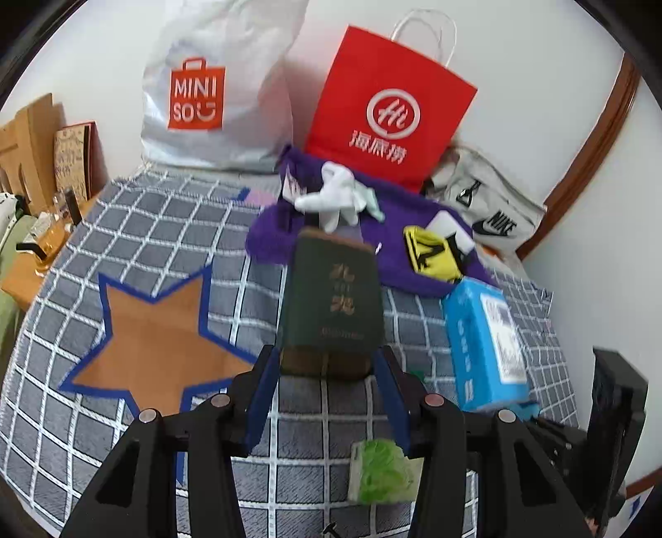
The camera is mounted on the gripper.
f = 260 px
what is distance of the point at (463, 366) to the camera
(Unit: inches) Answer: 9.9 in
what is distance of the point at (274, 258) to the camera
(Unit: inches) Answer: 10.4 in
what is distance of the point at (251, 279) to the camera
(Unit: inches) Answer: 9.7 in
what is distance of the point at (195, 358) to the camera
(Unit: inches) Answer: 7.3 in
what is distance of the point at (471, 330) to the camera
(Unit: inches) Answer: 10.0 in
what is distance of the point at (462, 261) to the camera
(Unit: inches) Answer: 13.9 in
